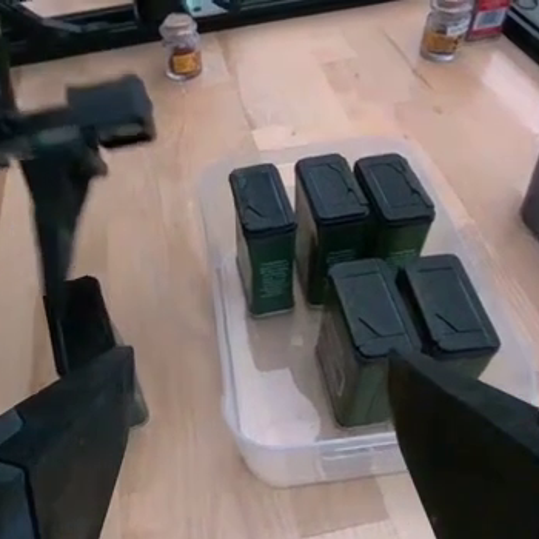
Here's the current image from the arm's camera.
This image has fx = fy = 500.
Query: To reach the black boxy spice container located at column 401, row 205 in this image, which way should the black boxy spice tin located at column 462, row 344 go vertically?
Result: up
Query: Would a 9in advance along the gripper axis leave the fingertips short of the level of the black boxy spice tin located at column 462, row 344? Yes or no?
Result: no
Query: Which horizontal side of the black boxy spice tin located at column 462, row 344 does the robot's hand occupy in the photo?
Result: left
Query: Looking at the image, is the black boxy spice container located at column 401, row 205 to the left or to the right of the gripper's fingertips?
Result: right
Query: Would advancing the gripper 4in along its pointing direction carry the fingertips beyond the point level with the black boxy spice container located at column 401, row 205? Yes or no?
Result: no
